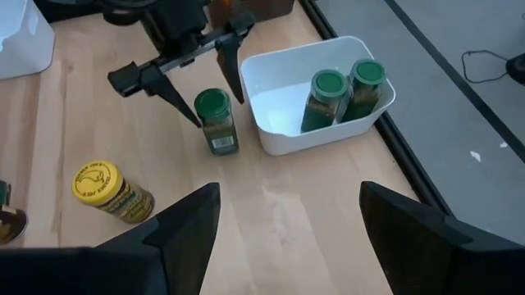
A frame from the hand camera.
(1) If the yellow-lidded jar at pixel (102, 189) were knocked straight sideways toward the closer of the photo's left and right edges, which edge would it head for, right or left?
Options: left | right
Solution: left
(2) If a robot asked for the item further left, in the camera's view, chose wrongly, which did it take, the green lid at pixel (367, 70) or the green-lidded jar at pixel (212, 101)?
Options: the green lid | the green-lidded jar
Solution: the green lid
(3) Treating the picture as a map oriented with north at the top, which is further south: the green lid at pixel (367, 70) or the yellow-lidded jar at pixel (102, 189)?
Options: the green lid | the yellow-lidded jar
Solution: the yellow-lidded jar
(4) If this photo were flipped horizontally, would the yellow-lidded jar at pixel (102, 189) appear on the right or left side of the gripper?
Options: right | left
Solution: right
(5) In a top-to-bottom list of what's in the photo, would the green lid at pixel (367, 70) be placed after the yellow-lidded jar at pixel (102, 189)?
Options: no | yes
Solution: no
